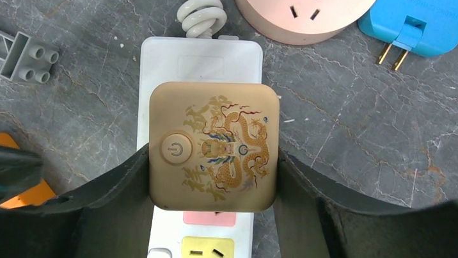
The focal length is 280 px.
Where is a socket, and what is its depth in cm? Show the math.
Position in the image: (206, 251)
Opposite edges: (181, 253), (233, 253)
Span in pixels = 233 - 181 = 52 px
Real span: about 3.4 cm
Depth = focal length * real span / span in pixels = 280 * 3.4 / 52 = 18.3 cm
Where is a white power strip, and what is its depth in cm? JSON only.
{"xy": [178, 59], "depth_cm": 17.5}
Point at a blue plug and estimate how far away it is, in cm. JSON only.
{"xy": [415, 18], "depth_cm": 18.5}
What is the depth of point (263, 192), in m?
0.119
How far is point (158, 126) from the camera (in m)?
0.117
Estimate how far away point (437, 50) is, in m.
0.187
